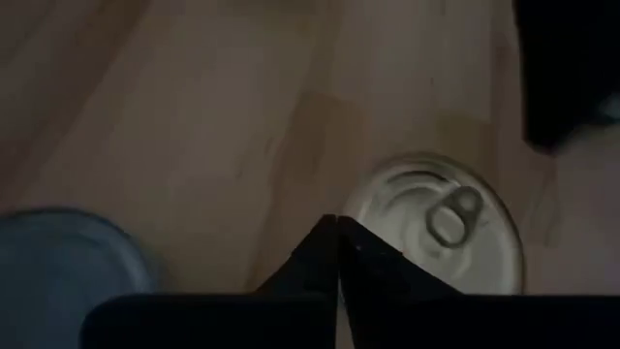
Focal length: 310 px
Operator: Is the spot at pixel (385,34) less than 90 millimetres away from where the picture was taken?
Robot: No
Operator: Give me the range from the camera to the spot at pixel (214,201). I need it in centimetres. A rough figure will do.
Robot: 16 centimetres
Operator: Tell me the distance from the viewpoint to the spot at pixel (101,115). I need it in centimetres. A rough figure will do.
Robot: 17 centimetres
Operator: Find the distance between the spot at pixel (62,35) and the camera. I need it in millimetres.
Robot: 181 millimetres
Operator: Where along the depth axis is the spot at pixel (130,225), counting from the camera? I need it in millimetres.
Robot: 152 millimetres
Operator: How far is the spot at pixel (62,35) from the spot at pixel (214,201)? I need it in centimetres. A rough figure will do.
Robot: 13 centimetres
